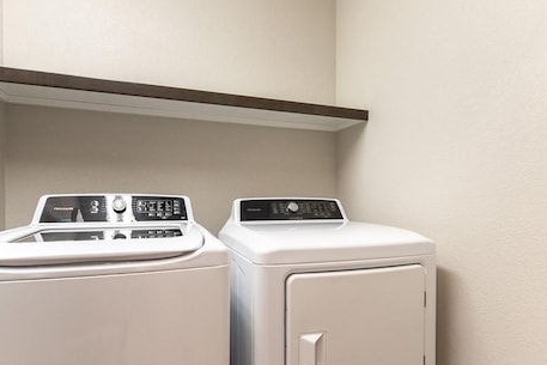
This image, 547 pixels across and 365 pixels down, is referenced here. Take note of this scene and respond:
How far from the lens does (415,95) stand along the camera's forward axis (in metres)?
1.40

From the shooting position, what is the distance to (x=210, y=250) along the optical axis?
837 millimetres

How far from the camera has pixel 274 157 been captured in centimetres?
195

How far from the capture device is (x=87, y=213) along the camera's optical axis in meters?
1.29

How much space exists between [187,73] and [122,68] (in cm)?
31

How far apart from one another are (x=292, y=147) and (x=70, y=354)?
151cm

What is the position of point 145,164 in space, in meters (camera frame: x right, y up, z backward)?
(-0.65, 0.08, -1.70)

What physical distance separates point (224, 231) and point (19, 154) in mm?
1005

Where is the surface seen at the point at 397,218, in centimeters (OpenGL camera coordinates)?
(56, -17, -149)

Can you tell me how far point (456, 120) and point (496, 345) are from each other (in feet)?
2.49

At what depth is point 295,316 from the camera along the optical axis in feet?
3.01

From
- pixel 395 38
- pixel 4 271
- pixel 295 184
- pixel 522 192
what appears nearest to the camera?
pixel 4 271

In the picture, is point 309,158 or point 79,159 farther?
point 309,158

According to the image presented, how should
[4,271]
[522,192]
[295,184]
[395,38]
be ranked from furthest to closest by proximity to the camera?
[295,184] → [395,38] → [522,192] → [4,271]

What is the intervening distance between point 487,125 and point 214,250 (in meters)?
0.94

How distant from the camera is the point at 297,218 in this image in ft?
5.04

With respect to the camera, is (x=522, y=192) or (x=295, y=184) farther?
(x=295, y=184)

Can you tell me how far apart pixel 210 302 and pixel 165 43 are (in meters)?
1.42

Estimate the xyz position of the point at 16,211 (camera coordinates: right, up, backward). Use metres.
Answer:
(-1.16, -0.13, -1.51)

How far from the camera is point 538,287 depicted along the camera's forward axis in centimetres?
92

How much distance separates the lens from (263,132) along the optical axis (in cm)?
193

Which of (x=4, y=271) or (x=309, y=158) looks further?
(x=309, y=158)

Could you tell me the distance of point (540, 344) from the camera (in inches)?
35.5
